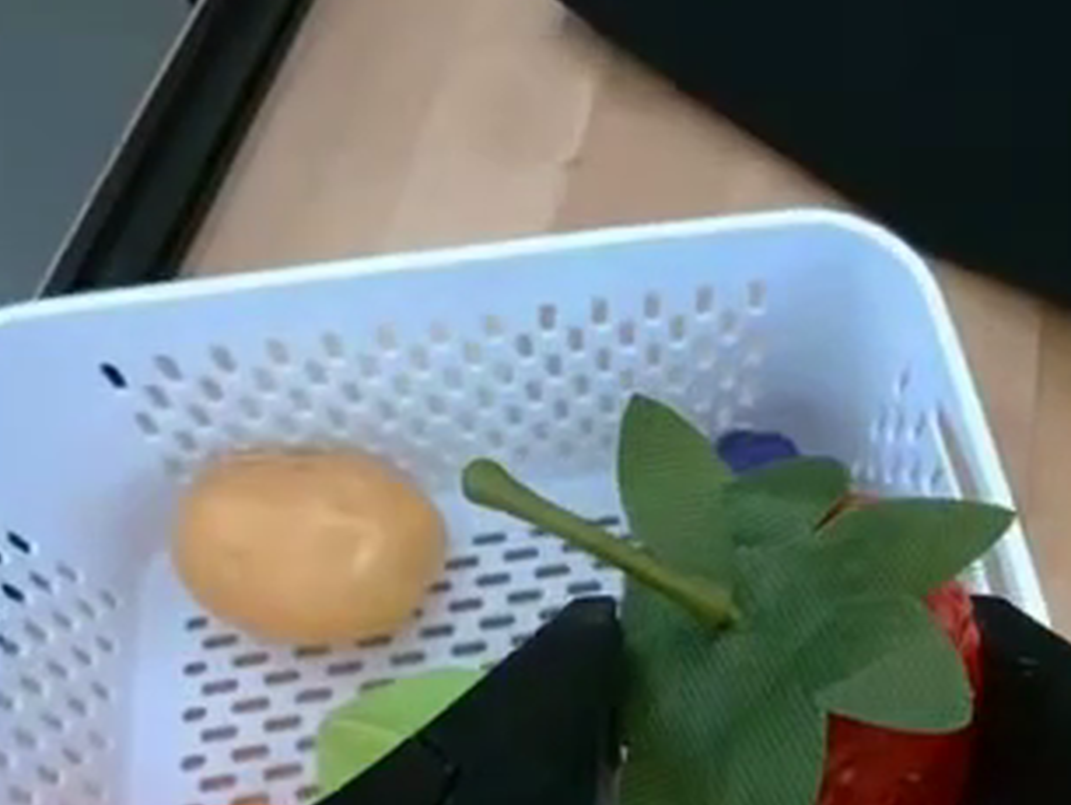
How far from the camera would you say the potato near (x=306, y=540) is, in millimeters? Reply in plain English.

The image puts the potato near (x=306, y=540) at a depth of 238 millimetres.

will need to grip the potato near (x=306, y=540), how wide is it
In millimeters, please. Reply in plain English.

Side to side, the width of the potato near (x=306, y=540) is about 58 millimetres.

ok so the white tub near (x=82, y=386) and the leafy red strawberry near (x=869, y=729), which one is further away from the camera in this shot
Reply in plain English.

Of the pair the white tub near (x=82, y=386) and the leafy red strawberry near (x=869, y=729), the one farther out is the white tub.

Using depth, how far is the white tub near (x=82, y=386) from the leafy red strawberry near (x=869, y=729), in millimeters? Reply in plain English.

distance from the white tub near (x=82, y=386) to the leafy red strawberry near (x=869, y=729) is roughly 196 millimetres

